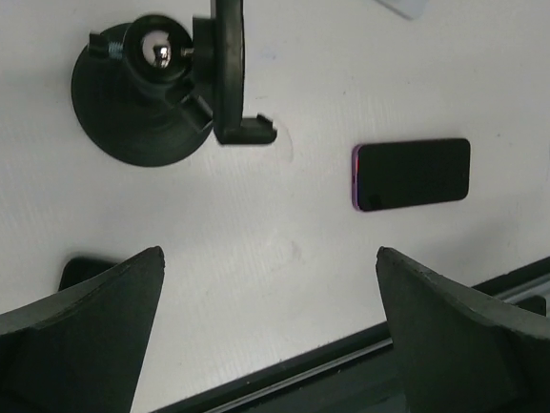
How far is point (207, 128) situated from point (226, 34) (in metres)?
0.182

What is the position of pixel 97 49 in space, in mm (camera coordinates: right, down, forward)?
(-71, -63, 148)

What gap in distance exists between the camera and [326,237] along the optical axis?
0.385m

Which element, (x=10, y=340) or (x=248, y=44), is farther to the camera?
(x=248, y=44)

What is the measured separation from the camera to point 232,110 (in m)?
0.148

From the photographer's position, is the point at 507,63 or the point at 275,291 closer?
the point at 275,291

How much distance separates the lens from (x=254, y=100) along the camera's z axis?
0.336 meters

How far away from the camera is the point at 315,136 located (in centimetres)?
36.2

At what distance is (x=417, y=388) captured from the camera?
10.6cm

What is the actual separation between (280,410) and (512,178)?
1.275ft

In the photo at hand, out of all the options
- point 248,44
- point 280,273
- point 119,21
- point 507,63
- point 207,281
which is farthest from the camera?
point 507,63

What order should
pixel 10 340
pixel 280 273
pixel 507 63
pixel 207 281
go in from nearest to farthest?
pixel 10 340 < pixel 207 281 < pixel 280 273 < pixel 507 63

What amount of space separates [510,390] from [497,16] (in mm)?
466

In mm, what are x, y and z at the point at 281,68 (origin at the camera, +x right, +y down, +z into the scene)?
(6, -125, 339)

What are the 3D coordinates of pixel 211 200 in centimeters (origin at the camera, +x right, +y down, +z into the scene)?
(-5.8, -0.5, 33.8)

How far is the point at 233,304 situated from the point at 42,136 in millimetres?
218

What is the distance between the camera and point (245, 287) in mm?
364

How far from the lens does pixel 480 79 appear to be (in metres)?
0.417

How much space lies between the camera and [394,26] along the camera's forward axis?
0.370m

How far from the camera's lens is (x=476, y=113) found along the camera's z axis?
1.387 ft

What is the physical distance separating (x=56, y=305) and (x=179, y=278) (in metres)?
0.259

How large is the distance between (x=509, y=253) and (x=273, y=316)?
12.83 inches

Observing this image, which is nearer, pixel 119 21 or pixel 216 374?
pixel 119 21
